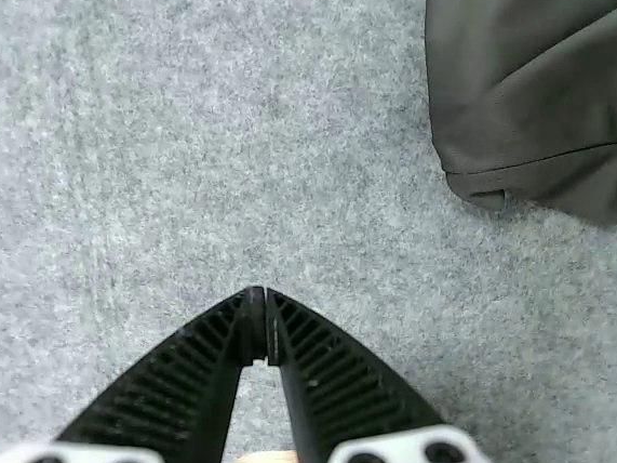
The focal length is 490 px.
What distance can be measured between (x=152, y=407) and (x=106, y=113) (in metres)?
0.17

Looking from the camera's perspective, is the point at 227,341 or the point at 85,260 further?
the point at 85,260

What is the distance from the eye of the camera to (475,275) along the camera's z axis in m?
0.24

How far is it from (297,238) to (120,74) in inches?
4.33

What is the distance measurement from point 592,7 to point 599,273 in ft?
0.39

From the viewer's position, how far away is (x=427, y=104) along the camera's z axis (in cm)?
22.3

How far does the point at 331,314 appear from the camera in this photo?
23.8 centimetres

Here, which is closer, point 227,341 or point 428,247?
point 227,341

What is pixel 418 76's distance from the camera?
0.22 m

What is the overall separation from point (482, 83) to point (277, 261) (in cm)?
12.0

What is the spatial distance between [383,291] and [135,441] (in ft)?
0.56

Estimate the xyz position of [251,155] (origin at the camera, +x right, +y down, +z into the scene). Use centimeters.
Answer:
(-2.6, -3.5, 22.5)

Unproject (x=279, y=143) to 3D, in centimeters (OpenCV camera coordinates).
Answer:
(-1.3, -4.0, 22.4)

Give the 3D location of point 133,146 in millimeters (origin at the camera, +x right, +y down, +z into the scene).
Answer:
(-81, -39, 223)

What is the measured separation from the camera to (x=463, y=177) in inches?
8.89

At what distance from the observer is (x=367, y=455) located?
0.246 feet

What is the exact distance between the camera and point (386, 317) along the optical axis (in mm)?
238

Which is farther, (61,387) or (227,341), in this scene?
(61,387)

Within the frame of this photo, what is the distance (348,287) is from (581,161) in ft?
0.39

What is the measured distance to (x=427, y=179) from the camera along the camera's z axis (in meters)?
0.23

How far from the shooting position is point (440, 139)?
0.22 meters
